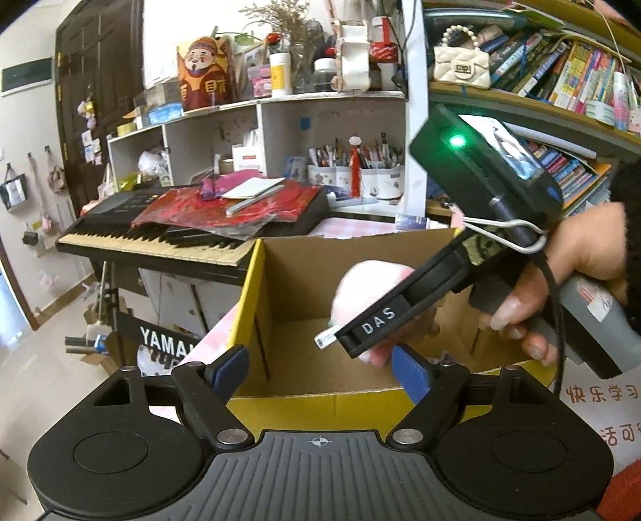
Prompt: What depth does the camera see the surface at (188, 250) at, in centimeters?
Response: 56.3 cm from the camera.

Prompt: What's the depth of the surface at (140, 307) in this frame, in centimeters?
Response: 161.6 cm or so.

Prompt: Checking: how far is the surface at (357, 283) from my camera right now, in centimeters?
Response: Estimated at 22.9 cm.

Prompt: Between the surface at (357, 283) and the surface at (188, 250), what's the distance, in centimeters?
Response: About 45.2 cm.

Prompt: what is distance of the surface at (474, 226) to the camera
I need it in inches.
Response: Approximately 5.3 in.

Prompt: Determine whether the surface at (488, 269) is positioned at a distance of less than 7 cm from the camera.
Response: no

